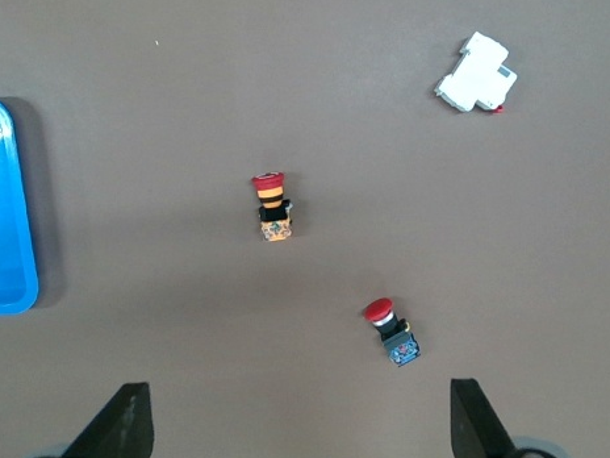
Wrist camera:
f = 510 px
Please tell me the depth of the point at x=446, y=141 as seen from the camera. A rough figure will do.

It's about 59cm away.

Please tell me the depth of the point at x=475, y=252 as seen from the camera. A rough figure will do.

It's about 61cm away.

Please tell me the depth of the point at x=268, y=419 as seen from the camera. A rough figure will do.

It's about 68cm away.

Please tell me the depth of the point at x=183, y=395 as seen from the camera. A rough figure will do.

It's about 68cm away.

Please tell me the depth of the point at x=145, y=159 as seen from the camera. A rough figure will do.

It's about 62cm away.

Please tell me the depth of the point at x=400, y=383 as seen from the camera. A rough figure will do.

It's about 66cm away.

